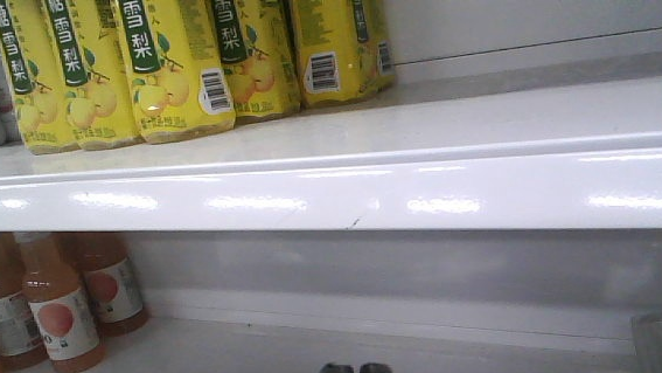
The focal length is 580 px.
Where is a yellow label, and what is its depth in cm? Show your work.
Location: (182, 99)
Opposite edges: (128, 73), (218, 55)
Size in the image = √((218 - 128)² + (73 - 55)²) = 92 px
Actual size ≈ 6.3 cm
Distance = focal length × actual size / size in the image = 580 × 6.3 / 92 = 39.7 cm
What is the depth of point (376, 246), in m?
0.684
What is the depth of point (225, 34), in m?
0.433
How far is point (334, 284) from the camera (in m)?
0.732
